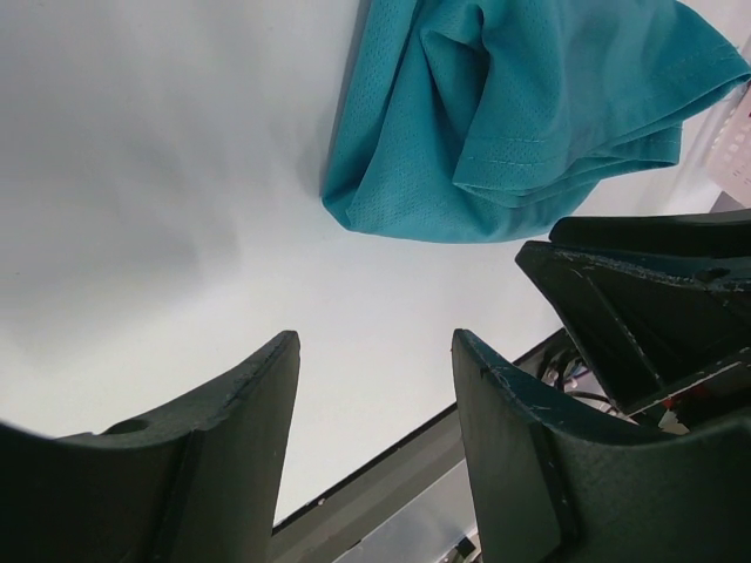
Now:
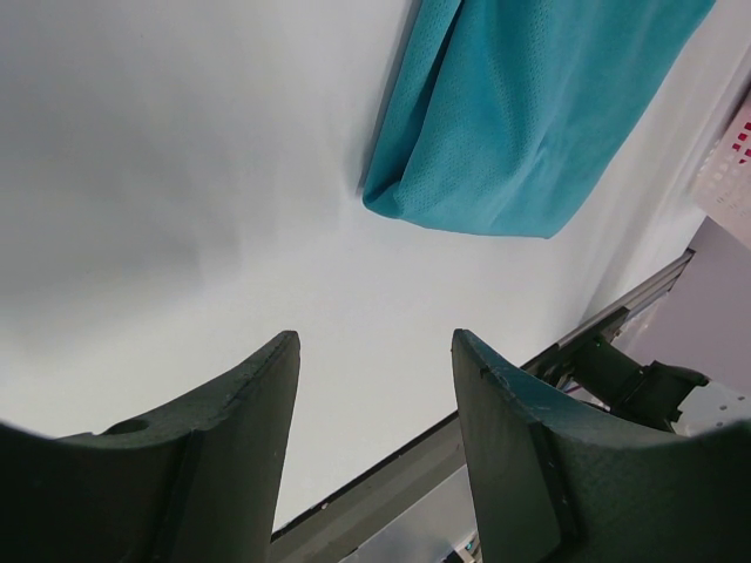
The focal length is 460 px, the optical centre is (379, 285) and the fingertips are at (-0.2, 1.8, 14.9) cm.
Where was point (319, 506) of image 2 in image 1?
[315, 501]
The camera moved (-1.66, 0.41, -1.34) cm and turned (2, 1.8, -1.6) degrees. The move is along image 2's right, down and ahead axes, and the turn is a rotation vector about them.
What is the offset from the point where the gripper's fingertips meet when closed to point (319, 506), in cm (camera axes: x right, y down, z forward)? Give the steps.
Same point in image 1: (315, 501)
Lens distortion: small
With the camera's turn undone = (315, 501) rotated by (-2, -1.8, 1.6) degrees = (293, 520)
Shift in x = 293 - 319 = -26 px
Pixels from centre = 293 - 379 = -86 px
Depth = (focal length * move right - pixels from centre * move ahead) / shift = (460 * (-1.66) - (-86) * (-1.34)) / (-26) = (-763.6 - 115.24) / (-26) = -878.84 / (-26) = 33.8 cm
Right of the camera: about -4.4 cm
Down from the camera: about 16.4 cm
Offset = (right, down, depth) - fingertips = (-4.4, 16.4, 33.8) - (-0.2, 1.8, 14.9) = (-4.2, 14.6, 18.9) cm
If I closed now, would that point be between the fingertips? no
